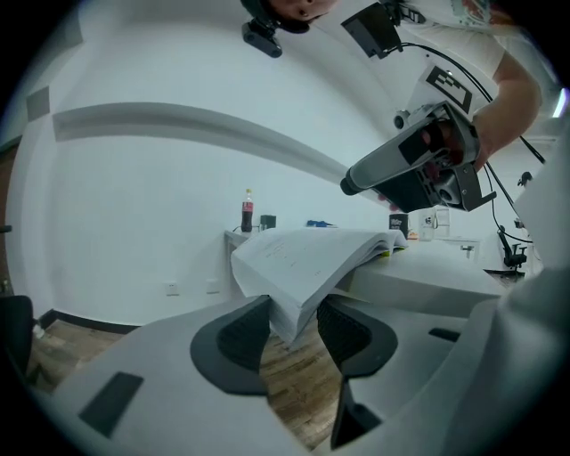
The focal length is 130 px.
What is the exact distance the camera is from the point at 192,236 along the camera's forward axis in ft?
2.48

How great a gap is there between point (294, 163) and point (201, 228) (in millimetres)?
982

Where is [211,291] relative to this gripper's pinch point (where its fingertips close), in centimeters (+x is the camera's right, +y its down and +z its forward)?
(-54.8, 39.4, 71.0)

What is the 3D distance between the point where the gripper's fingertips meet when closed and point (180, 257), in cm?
92.5

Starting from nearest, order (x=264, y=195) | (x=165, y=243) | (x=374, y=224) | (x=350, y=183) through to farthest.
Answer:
(x=350, y=183) < (x=165, y=243) < (x=264, y=195) < (x=374, y=224)

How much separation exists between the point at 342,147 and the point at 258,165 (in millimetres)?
1104

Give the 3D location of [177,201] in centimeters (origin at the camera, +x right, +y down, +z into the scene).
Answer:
(-69.0, -16.7, 69.3)

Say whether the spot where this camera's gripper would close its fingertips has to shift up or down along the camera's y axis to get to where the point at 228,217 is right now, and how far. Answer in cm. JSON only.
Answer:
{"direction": "up", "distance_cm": 12.7}

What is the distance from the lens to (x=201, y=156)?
2.487 ft

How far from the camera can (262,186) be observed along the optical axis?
3.394 feet

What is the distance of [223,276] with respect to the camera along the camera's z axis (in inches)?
34.25

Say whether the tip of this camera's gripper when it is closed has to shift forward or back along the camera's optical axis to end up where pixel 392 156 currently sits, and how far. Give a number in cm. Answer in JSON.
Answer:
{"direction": "back", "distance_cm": 2.8}

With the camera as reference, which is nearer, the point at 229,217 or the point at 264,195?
the point at 229,217

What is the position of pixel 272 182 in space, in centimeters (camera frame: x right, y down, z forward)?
(-13.4, -38.7, 108.2)

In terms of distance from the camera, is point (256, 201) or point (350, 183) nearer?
point (350, 183)

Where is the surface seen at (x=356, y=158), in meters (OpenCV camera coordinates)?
(0.957, -0.985, 1.632)

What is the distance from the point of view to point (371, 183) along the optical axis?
0.10 meters

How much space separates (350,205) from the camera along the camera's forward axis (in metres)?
1.78

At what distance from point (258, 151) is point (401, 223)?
1.08 metres

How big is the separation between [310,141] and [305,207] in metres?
0.64

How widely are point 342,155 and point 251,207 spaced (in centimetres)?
132.4

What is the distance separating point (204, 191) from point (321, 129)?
130.0 centimetres

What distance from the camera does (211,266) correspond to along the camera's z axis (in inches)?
32.46

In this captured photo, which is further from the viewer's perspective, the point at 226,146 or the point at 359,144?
the point at 359,144

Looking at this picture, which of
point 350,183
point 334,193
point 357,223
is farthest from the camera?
point 357,223

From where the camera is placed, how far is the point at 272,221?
98.9cm

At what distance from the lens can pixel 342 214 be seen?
5.469 ft
